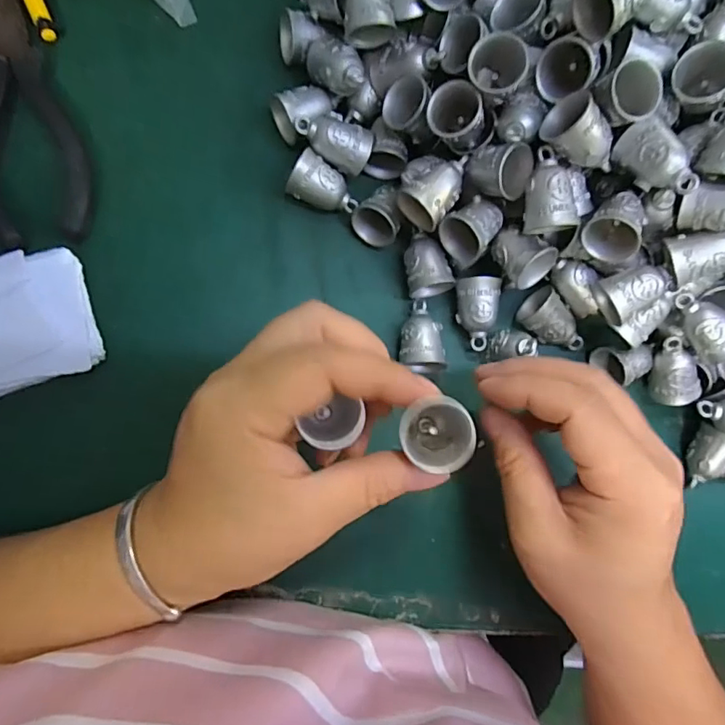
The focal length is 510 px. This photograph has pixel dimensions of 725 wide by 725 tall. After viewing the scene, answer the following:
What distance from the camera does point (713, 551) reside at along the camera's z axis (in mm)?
288

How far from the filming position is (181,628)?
0.192m

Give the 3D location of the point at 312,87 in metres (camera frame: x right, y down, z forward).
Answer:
(-0.025, -0.140, 0.258)

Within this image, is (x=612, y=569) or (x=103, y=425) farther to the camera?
(x=103, y=425)

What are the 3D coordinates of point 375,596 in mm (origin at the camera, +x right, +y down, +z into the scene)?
(7, 121, 262)

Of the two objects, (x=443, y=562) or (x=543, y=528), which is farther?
(x=443, y=562)

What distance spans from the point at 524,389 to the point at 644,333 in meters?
0.099

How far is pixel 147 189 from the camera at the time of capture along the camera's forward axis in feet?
0.850

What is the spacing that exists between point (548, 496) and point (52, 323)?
0.236 m

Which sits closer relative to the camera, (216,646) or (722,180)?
(216,646)

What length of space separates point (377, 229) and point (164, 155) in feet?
0.383

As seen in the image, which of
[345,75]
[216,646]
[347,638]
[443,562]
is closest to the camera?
[216,646]

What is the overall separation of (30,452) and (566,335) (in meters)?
0.275

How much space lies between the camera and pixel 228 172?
268mm

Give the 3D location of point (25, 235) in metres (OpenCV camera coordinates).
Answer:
(-0.162, -0.061, 0.243)

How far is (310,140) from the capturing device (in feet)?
0.829

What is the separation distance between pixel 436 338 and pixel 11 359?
0.668 ft

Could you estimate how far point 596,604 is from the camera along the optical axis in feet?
0.644

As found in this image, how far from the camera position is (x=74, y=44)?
10.12 inches

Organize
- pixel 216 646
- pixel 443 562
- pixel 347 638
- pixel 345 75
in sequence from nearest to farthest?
pixel 216 646 < pixel 347 638 < pixel 345 75 < pixel 443 562

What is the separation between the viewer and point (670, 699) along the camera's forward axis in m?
0.201

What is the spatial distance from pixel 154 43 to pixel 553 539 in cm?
30.7

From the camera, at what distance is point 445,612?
0.877 feet
